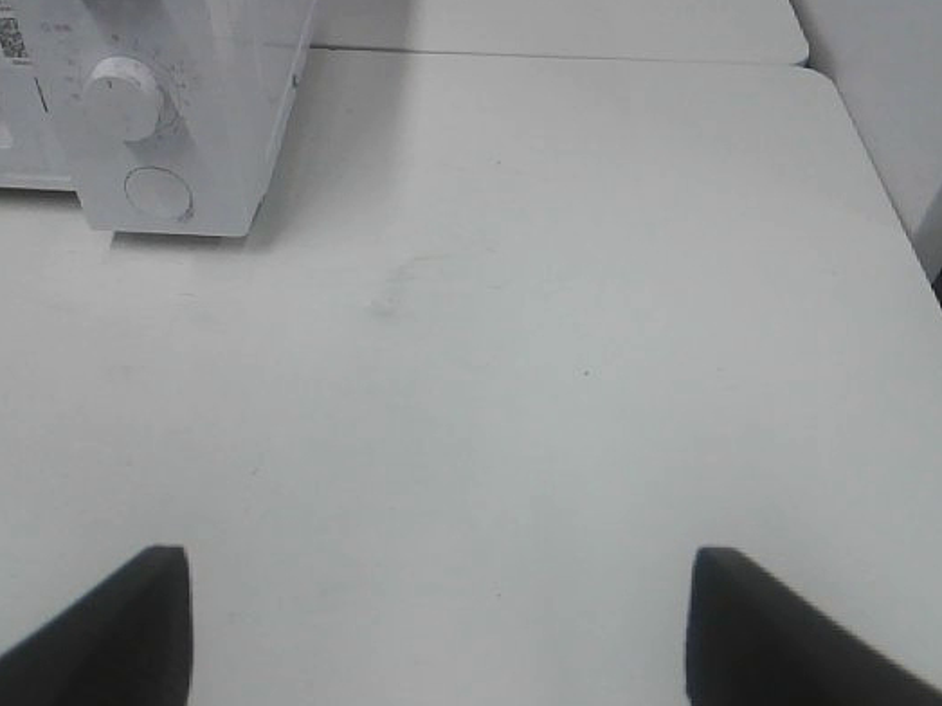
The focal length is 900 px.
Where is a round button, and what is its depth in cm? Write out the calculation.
Location: (157, 191)
Opposite edges: (126, 193), (191, 193)
Apparent span = 191 - 126 = 65 px
Actual span ≈ 3.6 cm
Distance = focal length · actual span / apparent span = 900 · 3.6 / 65 = 49.8 cm
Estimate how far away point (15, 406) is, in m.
0.456
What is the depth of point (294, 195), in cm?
57.3
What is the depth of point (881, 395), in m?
0.476
